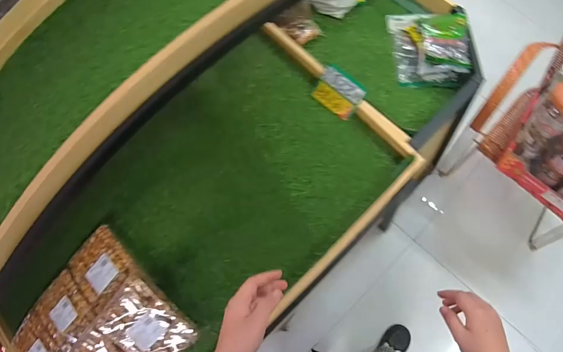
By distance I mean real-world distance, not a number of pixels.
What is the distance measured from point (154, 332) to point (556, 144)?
114.4cm

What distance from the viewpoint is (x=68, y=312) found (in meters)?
0.758

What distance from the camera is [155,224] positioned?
858 millimetres

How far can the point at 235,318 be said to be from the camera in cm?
40.1

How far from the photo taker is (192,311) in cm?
79.2

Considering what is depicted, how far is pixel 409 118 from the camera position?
0.948 meters

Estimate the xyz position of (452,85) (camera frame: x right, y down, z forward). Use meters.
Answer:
(0.502, -0.277, 0.982)

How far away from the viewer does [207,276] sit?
2.663ft

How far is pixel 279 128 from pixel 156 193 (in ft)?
1.153

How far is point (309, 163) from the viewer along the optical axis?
0.875 meters

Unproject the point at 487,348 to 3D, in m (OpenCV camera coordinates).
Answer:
(0.240, 0.213, 0.353)

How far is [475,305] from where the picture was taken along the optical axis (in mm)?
389

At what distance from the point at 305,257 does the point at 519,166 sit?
0.691 metres

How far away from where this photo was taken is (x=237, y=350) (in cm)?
37.7

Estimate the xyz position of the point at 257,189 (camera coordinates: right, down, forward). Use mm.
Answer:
(-57, 31, 867)
